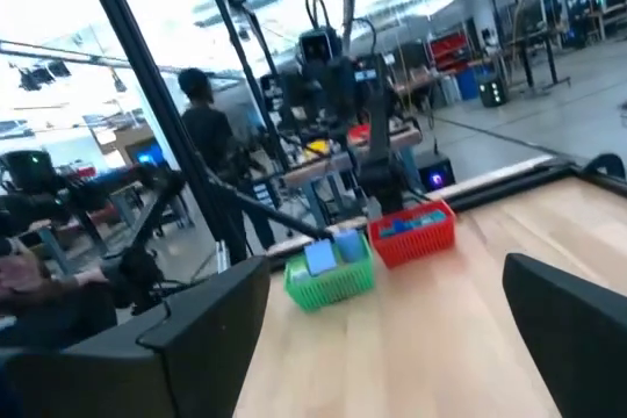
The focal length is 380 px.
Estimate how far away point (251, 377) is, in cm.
50.8
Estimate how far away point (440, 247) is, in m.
0.656
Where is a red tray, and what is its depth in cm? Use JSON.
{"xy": [408, 245], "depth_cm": 65.0}
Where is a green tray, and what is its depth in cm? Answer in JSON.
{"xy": [315, 292], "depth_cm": 60.6}
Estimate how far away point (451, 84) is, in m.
5.670
